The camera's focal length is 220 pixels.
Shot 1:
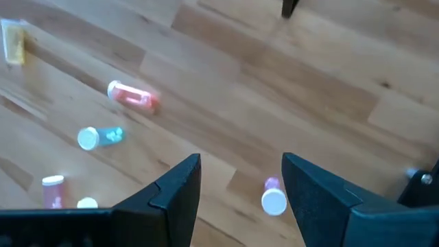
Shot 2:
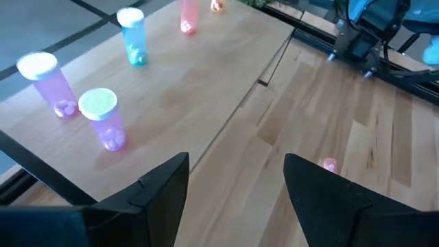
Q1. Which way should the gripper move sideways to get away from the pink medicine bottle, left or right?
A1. Right

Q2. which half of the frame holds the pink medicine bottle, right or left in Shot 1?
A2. Left

